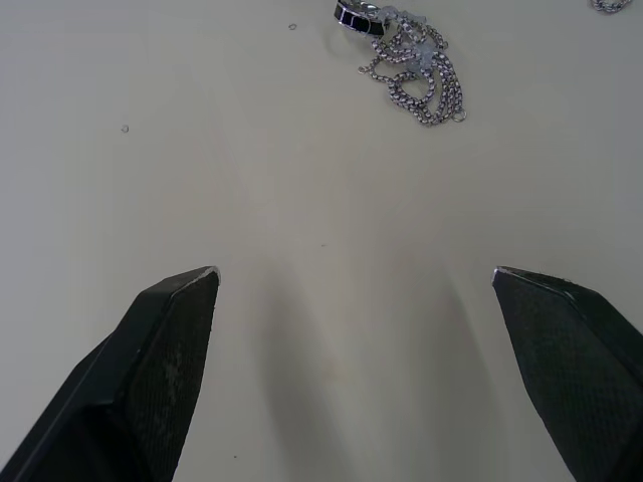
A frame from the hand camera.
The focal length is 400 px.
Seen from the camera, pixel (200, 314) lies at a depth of 8.7 cm.
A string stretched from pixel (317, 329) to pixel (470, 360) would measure 4.8 cm.
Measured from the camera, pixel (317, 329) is 13.0 cm away.
